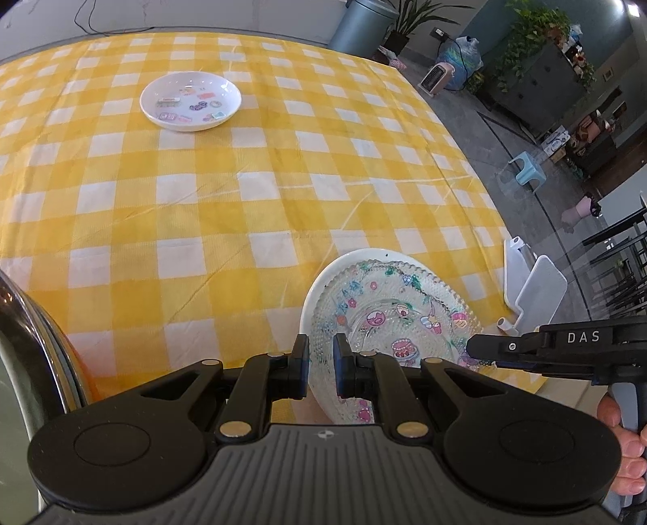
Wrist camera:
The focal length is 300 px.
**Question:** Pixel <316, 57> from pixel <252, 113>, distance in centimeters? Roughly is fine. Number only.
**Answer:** 22

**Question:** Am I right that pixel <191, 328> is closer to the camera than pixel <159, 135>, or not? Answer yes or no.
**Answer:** Yes.

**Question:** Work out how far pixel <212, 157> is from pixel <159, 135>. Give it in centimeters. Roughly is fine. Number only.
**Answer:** 6

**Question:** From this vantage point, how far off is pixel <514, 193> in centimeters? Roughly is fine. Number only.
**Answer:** 144

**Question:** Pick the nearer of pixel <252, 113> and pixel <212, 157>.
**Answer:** pixel <212, 157>

